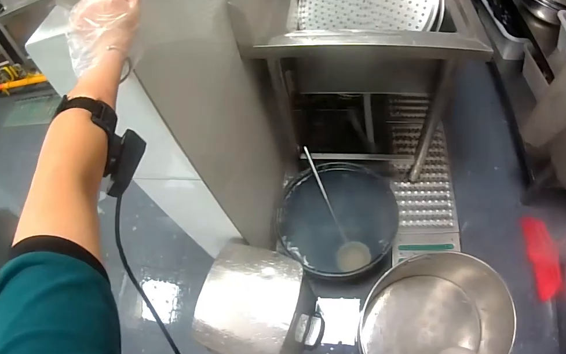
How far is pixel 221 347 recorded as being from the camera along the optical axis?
83.4 cm

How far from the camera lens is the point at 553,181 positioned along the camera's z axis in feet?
3.319

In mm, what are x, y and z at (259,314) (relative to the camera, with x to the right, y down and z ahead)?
(-63, 349, 860)

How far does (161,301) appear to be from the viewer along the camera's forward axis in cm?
133.7

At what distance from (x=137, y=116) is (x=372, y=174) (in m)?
0.965

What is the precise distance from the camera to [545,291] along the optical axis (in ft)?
3.742

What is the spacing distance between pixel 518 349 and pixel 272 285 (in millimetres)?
1331

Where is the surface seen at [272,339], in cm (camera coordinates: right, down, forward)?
(-3.2, 40.7, 82.8)

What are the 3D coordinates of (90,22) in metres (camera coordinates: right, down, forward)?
(-0.240, -0.183, 0.360)

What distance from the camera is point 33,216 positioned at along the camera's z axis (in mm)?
210

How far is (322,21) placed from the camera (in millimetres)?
1108

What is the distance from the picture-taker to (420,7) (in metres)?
0.929

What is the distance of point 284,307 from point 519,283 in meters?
1.161

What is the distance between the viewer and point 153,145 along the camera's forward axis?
101.8cm

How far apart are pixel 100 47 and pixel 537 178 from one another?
151.0 cm

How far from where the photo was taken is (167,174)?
102.5 centimetres
